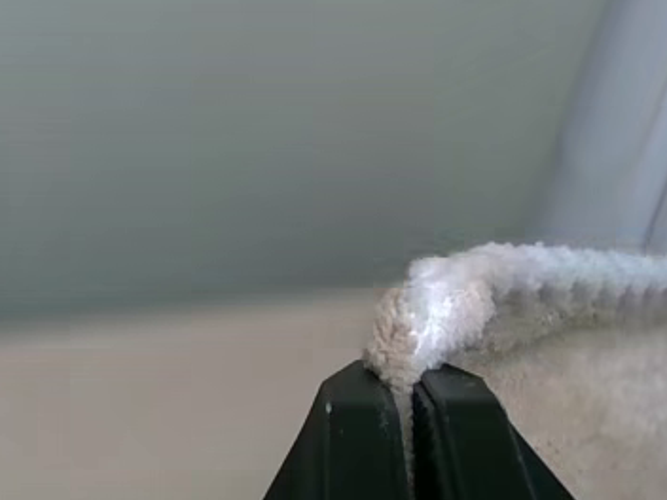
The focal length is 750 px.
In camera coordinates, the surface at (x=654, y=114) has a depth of 87 cm.
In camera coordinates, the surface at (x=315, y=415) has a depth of 8 cm.
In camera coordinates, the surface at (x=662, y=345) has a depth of 12 cm.
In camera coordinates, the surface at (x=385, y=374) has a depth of 9 cm.
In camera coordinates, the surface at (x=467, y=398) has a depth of 8 cm.
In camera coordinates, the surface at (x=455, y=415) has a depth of 8 cm.
